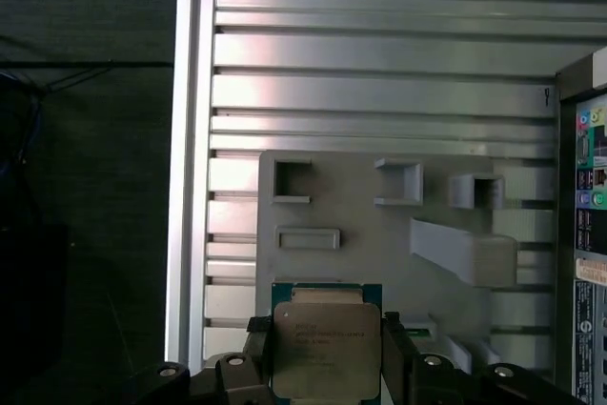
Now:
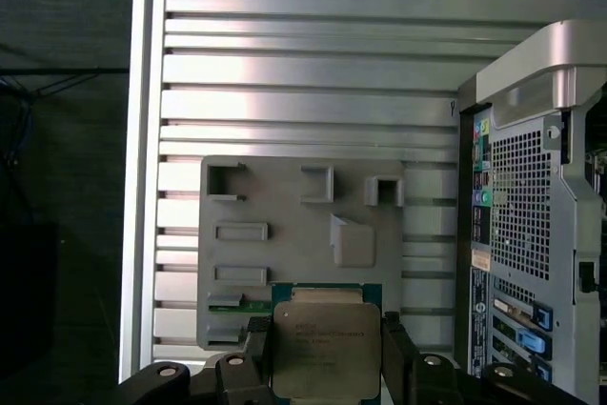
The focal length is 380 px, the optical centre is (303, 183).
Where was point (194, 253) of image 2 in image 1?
[250, 264]
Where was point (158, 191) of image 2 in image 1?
[208, 191]
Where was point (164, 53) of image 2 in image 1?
[214, 33]
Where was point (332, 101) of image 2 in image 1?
[409, 88]
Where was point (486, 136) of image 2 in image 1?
[600, 128]
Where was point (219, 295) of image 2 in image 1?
hidden
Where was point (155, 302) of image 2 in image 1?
[205, 320]
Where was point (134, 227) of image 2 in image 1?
[181, 233]
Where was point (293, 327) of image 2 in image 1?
moved
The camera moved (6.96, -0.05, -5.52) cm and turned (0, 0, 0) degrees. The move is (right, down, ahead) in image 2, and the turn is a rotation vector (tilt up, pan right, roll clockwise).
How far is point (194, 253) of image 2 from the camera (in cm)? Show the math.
In image 1: (250, 264)
Lens distortion: small
Without the rotation = (250, 264) rotated by (0, 0, 0) degrees = (250, 264)
Disparity in x = 250 - 194 = 56 px
Pixels from centre = 250 - 303 = -53 px
Depth = (focal length * move right - pixels from centre * move ahead) / disparity = (380 * 6.96 - (-53) * (-5.52)) / 56 = (2644.8 - 292.56) / 56 = 2352.24 / 56 = 42.0 cm
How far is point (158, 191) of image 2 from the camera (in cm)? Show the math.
In image 1: (208, 191)
Lens distortion: small
Without the rotation = (208, 191) rotated by (0, 0, 0) degrees = (208, 191)
Disparity in x = 208 - 158 = 50 px
Pixels from centre = 208 - 303 = -95 px
Depth = (focal length * move right - pixels from centre * move ahead) / disparity = (380 * 6.96 - (-95) * (-5.52)) / 50 = (2644.8 - 524.4) / 50 = 2120.4 / 50 = 42.4 cm
